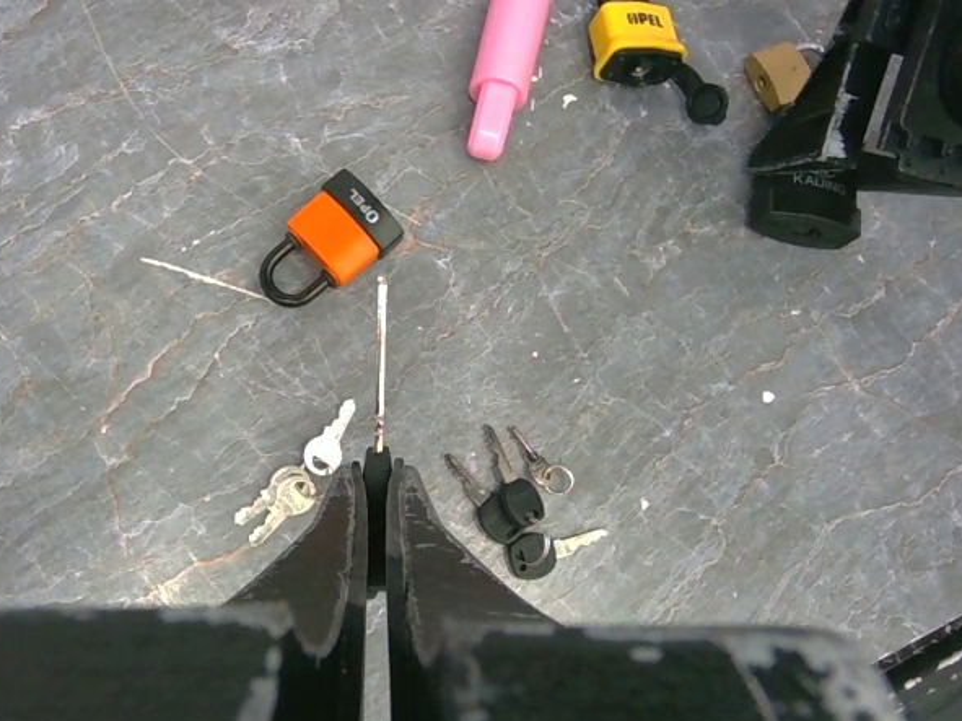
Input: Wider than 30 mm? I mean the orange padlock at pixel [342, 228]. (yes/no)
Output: Yes.
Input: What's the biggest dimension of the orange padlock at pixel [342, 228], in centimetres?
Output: I'd guess 7.3 cm.
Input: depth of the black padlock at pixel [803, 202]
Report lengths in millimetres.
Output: Roughly 386 mm from the viewpoint.
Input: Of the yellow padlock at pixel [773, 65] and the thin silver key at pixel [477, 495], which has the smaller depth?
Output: The thin silver key sits closer.
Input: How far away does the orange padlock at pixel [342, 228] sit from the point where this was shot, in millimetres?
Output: 347 mm or so.
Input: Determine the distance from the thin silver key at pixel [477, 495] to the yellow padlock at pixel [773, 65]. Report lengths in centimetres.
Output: Somewhere around 31.6 cm.
